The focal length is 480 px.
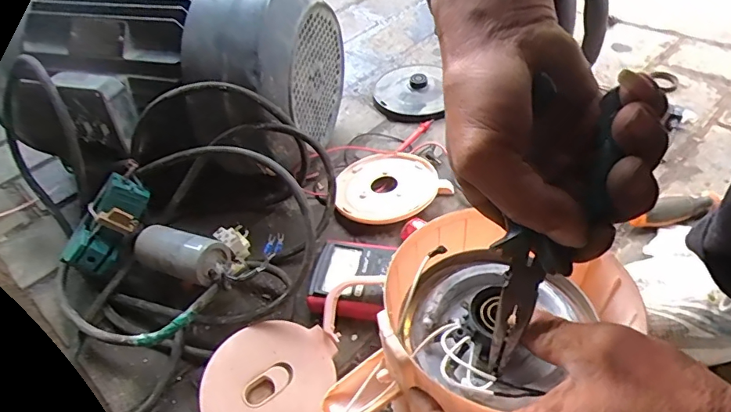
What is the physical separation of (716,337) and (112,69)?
28.34 inches

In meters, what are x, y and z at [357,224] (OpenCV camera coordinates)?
(-0.011, 0.024, 0.626)

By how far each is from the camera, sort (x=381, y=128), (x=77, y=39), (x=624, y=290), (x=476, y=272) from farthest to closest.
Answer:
(x=381, y=128) → (x=77, y=39) → (x=476, y=272) → (x=624, y=290)

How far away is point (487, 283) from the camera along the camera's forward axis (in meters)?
0.324

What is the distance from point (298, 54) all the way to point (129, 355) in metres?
0.390

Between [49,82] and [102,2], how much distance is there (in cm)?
12.5

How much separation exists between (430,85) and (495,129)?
622 millimetres

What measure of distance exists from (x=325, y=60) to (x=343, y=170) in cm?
15.5

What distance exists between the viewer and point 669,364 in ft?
0.685

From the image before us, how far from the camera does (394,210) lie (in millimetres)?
606

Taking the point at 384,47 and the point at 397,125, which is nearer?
the point at 397,125

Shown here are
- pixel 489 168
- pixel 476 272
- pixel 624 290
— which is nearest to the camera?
pixel 489 168

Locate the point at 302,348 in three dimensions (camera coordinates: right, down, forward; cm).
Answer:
(-6.3, 14.2, 47.8)

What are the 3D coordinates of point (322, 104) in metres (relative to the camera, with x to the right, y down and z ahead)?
(-0.061, -0.143, 0.679)

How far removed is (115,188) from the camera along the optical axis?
55.6 centimetres

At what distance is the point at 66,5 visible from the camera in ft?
2.031

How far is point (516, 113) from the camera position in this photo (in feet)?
0.722

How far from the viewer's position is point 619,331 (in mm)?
220

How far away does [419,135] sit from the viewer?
74.1cm

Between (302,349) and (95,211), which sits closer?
(302,349)

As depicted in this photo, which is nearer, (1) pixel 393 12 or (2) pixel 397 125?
(2) pixel 397 125

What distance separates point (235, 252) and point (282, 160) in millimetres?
134

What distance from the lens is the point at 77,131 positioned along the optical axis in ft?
2.022
